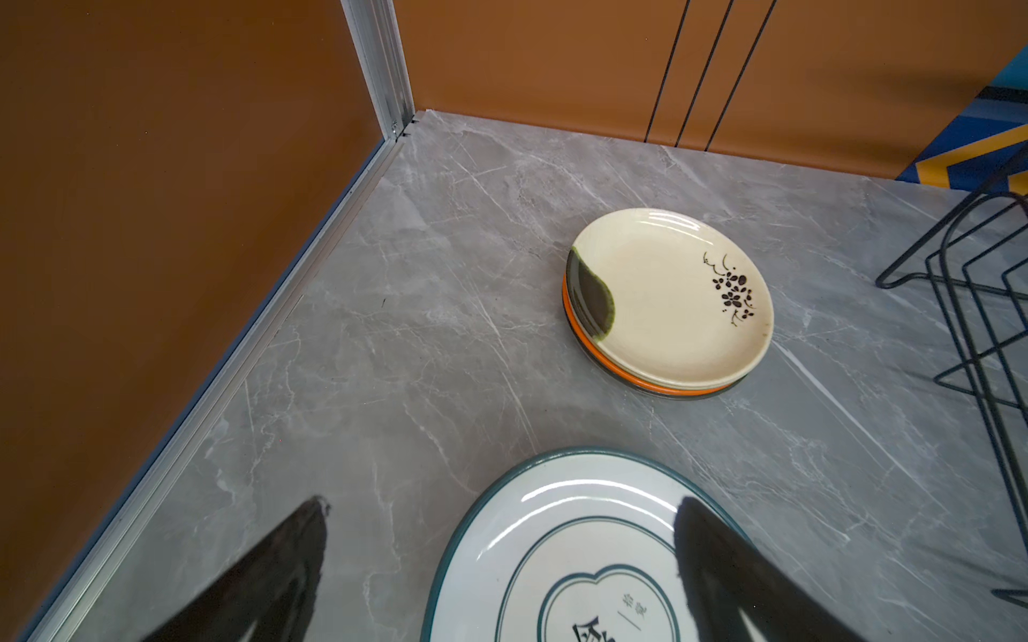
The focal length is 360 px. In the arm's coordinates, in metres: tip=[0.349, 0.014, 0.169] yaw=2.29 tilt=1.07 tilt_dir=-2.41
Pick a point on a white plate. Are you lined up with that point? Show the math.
White plate: pixel (558, 558)
Spot straight below the gripper: (501, 553)
Offset right in the image ≈ 0.031 m
Offset up in the image ≈ -0.002 m
Image right, in the arm's axes = (cos(yaw), sin(yaw)) = (cos(2.29), sin(2.29)) = (-0.659, 0.752)
Image up, in the arm's axes = (-sin(yaw), cos(yaw)) = (-0.752, -0.659)
Move = offset right × image right + offset up × image up = 0.031 × (-0.659, 0.752) + (-0.002) × (-0.752, -0.659) = (-0.019, 0.025) m
Goal = tip + move = (0.349, 0.014) + (-0.019, 0.025) = (0.330, 0.039) m
Distance to move = √((-0.019)² + 0.025²) = 0.031 m
Lined up (within 0.02 m)? 0.031 ≥ 0.02, so no
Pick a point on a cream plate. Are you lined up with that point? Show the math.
Cream plate: pixel (669, 295)
Spot straight below the gripper: (501, 553)
Offset right in the image ≈ 0.138 m
Offset up in the image ≈ 0.167 m
Image right, in the arm's axes = (cos(yaw), sin(yaw)) = (cos(2.29), sin(2.29)) = (-0.659, 0.752)
Image up, in the arm's axes = (-sin(yaw), cos(yaw)) = (-0.752, -0.659)
Move = offset right × image right + offset up × image up = 0.138 × (-0.659, 0.752) + 0.167 × (-0.752, -0.659) = (-0.217, -0.006) m
Goal = tip + move = (0.349, 0.014) + (-0.217, -0.006) = (0.132, 0.008) m
Distance to move = √((-0.217)² + (-0.006)²) = 0.217 m
Lined up (within 0.02 m)? 0.217 ≥ 0.02, so no
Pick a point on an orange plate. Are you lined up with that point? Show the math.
Orange plate: pixel (612, 366)
Spot straight below the gripper: (501, 553)
Offset right in the image ≈ 0.078 m
Offset up in the image ≈ 0.103 m
Image right, in the arm's axes = (cos(yaw), sin(yaw)) = (cos(2.29), sin(2.29)) = (-0.659, 0.752)
Image up, in the arm's axes = (-sin(yaw), cos(yaw)) = (-0.752, -0.659)
Move = offset right × image right + offset up × image up = 0.078 × (-0.659, 0.752) + 0.103 × (-0.752, -0.659) = (-0.129, -0.009) m
Goal = tip + move = (0.349, 0.014) + (-0.129, -0.009) = (0.220, 0.005) m
Distance to move = √((-0.129)² + (-0.009)²) = 0.129 m
Lined up (within 0.02 m)? 0.129 ≥ 0.02, so no
